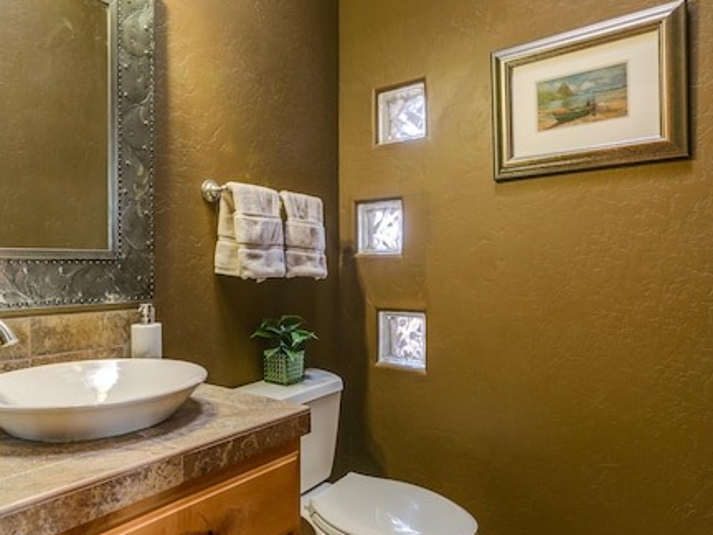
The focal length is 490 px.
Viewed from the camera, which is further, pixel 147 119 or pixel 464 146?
pixel 464 146

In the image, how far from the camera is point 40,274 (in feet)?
3.48

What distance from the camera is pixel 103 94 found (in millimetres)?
1208

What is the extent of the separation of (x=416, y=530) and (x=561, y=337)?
2.39 ft

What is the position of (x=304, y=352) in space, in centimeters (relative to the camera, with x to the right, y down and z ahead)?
(-19, 31, 174)

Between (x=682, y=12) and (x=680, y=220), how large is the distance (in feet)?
1.83

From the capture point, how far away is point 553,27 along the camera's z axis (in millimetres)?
1583

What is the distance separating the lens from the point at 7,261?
3.31 ft

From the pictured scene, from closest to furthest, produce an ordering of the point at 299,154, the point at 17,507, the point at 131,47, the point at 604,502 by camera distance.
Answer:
the point at 17,507 < the point at 131,47 < the point at 604,502 < the point at 299,154

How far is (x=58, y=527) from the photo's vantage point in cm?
58

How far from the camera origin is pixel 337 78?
202 centimetres

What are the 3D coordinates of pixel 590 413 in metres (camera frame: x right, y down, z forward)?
(0.69, 0.44, 1.52)

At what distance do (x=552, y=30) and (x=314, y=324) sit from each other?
1267 millimetres

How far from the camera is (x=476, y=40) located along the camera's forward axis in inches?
67.4

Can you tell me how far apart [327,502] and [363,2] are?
1838mm

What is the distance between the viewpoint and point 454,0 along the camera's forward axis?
176 centimetres

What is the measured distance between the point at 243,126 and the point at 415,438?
1.28 meters

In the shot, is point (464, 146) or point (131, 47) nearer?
point (131, 47)

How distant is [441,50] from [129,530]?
172cm

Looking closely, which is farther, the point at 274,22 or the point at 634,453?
the point at 274,22

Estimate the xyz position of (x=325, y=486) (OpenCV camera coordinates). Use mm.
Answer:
(-104, 710, 1561)

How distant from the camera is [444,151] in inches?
69.5

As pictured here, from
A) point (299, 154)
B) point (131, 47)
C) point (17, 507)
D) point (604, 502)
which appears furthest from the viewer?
point (299, 154)
